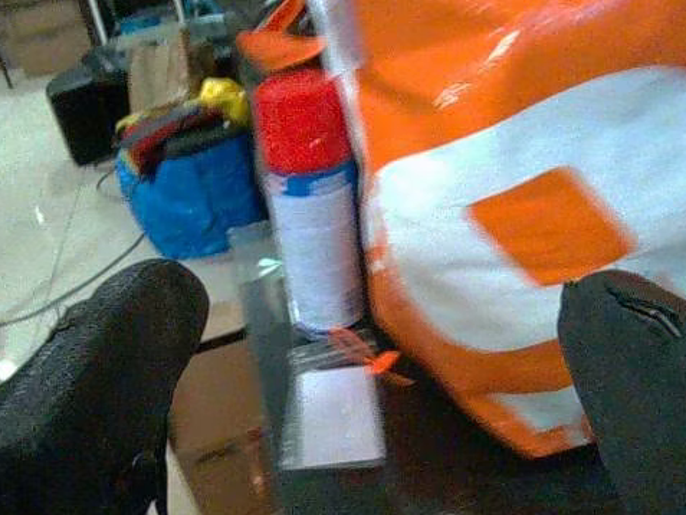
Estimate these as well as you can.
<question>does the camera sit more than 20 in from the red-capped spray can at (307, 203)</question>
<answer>no</answer>
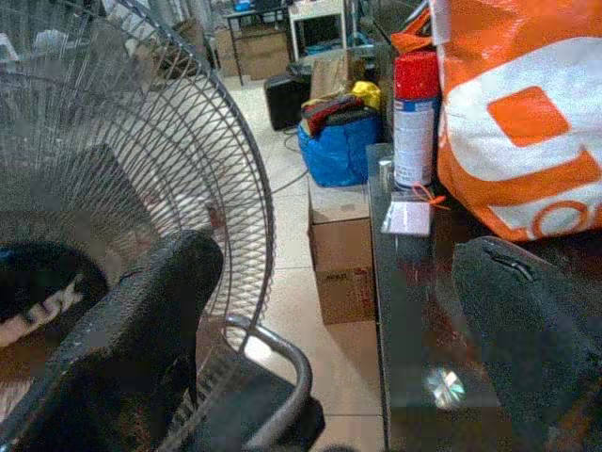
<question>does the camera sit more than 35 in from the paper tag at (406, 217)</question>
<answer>no</answer>
